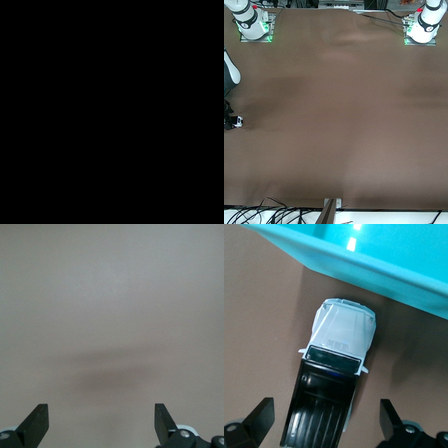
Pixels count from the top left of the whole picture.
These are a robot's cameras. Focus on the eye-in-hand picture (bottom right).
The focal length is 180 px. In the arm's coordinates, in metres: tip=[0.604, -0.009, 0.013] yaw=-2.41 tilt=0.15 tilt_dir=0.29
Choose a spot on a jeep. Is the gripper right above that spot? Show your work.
Jeep: at (339, 336)
Where the gripper would land: (328, 402)
Error right in the image ≈ 0.013 m
Error up in the image ≈ 0.061 m
Image right, in the arm's axes = (cos(yaw), sin(yaw)) = (cos(-2.41), sin(-2.41)) = (-0.744, -0.668)
Image up, in the arm's axes = (-sin(yaw), cos(yaw)) = (0.668, -0.744)
Move = error right × image right + error up × image up = 0.013 × (-0.744, -0.668) + 0.061 × (0.668, -0.744) = (0.031, -0.054) m
Goal = tip + move = (0.604, -0.009) + (0.031, -0.054) = (0.635, -0.063) m
Distance to move = √(0.031² + (-0.054)²) = 0.062 m
Lined up (within 0.02 m)? 0.062 ≥ 0.02, so no
